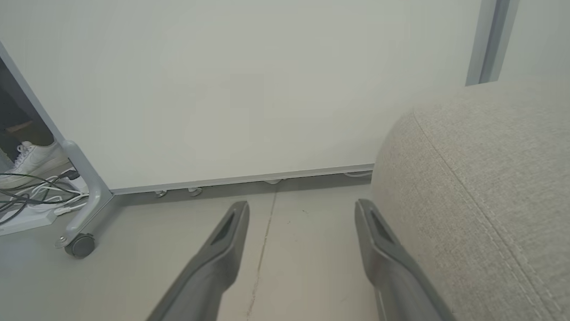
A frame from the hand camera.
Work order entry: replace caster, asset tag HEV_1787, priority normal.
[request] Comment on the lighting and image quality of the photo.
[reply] The light is soft and even, and the image looks slightly hazy with low contrast.
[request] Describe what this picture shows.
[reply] Two grey gripper fingers point across a pale floor toward a large white panel on a wheeled frame, with a beige fabric-covered object on the right and cables and a white shoe at the left edge.
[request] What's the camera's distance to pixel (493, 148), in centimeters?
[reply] Around 19.1 centimetres
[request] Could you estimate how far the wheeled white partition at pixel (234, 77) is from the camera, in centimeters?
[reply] Around 58.8 centimetres
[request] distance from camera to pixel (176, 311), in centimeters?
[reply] Around 6.2 centimetres
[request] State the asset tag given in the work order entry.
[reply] The asset tag is HEV_1787.
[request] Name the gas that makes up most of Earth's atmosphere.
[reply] Nitrogen makes up most of Earth's atmosphere.
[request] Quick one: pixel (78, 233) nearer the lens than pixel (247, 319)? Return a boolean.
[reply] False
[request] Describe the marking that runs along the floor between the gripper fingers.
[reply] A thin, uneven crack-like line runs along the pale floor.
